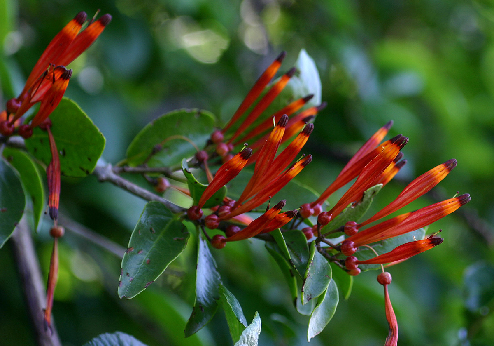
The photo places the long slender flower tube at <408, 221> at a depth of 8.3 inches.
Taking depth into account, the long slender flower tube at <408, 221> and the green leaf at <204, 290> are 2.8 inches apart.
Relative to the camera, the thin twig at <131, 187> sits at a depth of 9.1 inches.
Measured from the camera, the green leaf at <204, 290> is 8.7 inches away.
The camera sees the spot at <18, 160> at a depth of 9.8 inches.
